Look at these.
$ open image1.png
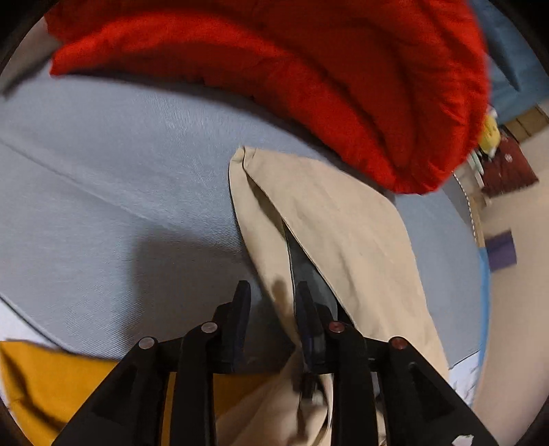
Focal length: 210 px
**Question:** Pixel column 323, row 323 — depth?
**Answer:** 8.4 cm.

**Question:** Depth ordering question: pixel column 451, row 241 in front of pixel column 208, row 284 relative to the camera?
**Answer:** No.

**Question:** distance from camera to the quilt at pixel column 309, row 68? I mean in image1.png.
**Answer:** 14.3 cm.

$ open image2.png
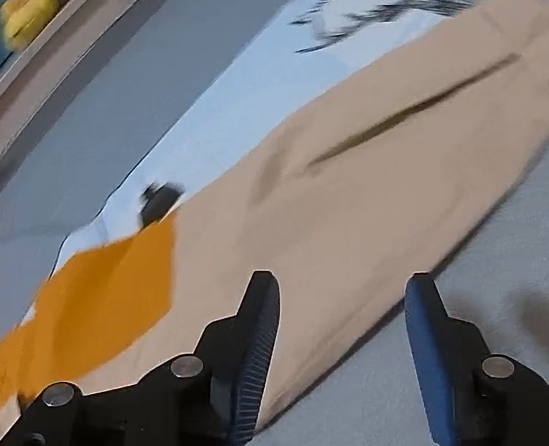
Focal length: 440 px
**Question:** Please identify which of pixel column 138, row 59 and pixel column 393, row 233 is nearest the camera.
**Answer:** Pixel column 393, row 233.

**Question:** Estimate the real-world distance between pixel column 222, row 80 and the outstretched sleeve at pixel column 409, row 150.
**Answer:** 27.2 cm.

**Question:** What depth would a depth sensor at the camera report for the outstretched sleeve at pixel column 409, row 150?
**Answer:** 25.4 cm.

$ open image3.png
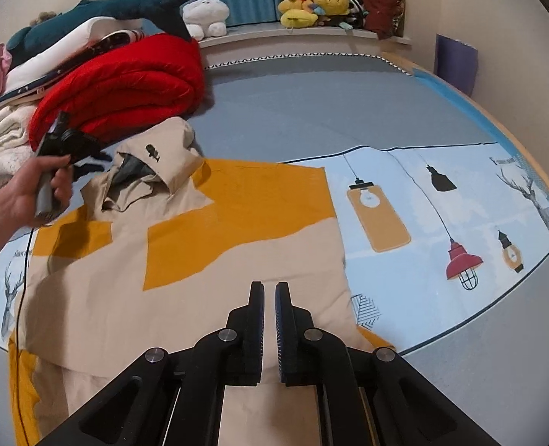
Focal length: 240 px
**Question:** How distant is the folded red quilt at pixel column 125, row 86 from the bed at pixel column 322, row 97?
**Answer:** 49.9 cm.

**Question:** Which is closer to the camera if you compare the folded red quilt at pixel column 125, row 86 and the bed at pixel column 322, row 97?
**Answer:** The folded red quilt.

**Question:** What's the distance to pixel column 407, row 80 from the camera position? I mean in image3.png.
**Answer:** 65.3 cm.

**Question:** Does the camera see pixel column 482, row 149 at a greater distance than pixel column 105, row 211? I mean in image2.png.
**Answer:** No.

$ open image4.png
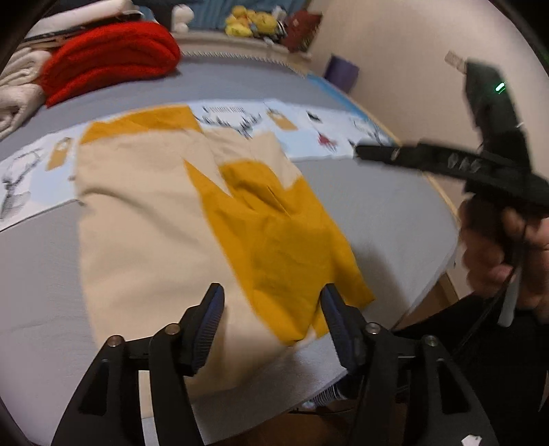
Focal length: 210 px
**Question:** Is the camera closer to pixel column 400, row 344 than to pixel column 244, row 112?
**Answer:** Yes.

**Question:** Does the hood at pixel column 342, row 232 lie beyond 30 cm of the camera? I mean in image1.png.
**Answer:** No.

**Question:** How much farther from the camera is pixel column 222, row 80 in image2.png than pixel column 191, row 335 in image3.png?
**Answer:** 24.2 cm.

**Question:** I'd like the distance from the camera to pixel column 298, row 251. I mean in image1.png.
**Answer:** 16.4 cm.

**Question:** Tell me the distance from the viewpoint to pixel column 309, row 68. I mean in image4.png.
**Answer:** 121.9 cm.

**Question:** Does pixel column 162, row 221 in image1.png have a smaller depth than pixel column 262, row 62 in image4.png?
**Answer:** Yes.

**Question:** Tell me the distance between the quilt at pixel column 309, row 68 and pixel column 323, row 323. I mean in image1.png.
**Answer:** 19.3 cm.

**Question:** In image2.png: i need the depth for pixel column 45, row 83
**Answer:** 102.9 cm.

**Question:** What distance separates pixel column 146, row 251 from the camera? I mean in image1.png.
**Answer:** 13.4 cm.

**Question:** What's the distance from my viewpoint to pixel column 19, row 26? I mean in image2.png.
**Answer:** 92.0 cm.

